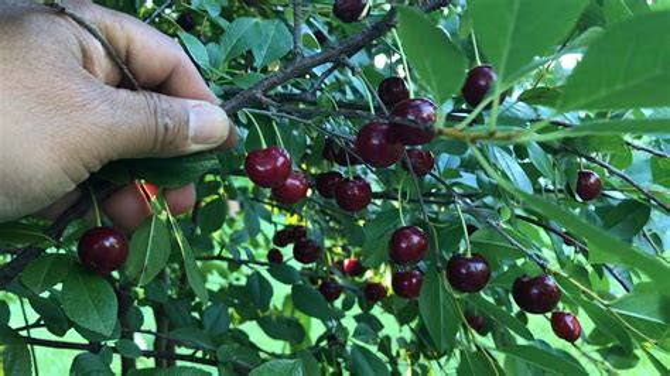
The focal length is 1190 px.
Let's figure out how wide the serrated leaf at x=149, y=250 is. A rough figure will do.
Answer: 18 millimeters
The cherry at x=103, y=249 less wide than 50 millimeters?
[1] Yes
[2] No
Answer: [1]
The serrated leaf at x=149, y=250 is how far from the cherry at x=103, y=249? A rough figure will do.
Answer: 21 millimeters
